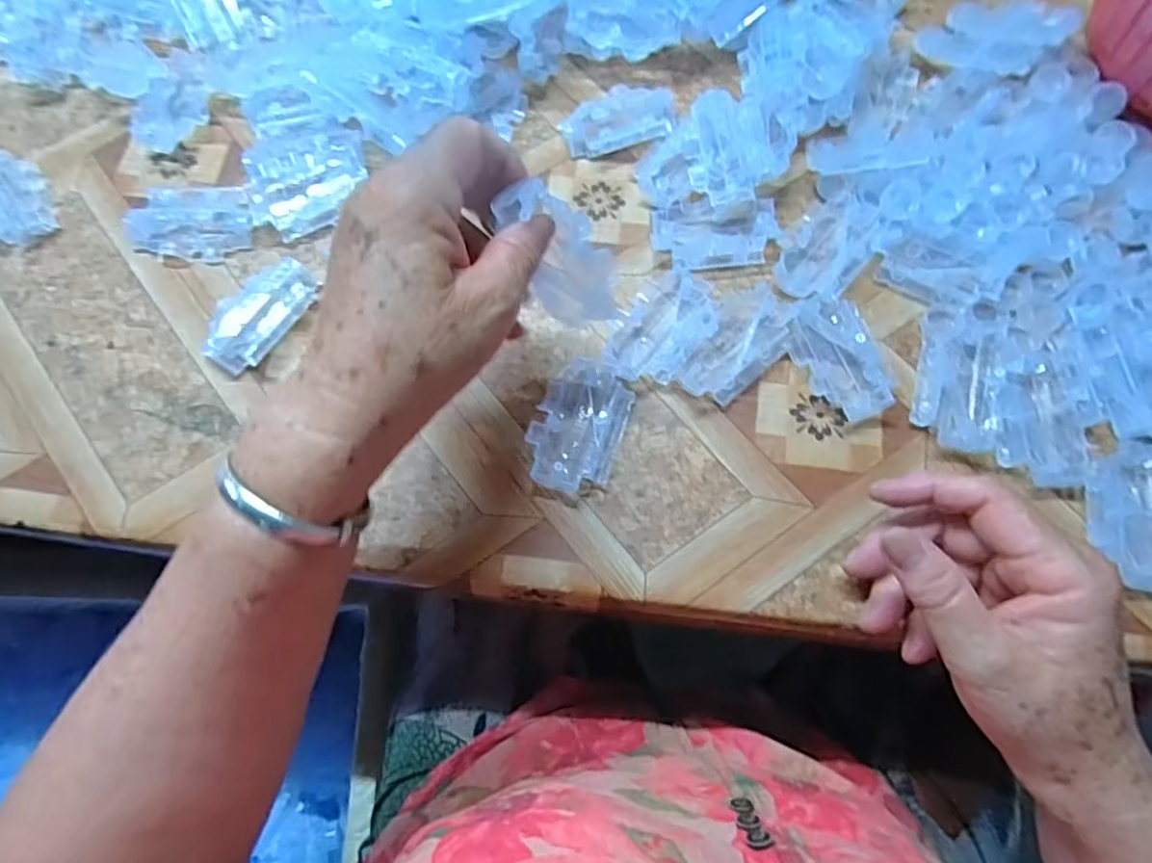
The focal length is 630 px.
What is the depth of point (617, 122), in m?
0.377
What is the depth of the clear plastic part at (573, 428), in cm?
32.0
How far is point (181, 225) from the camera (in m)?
0.356
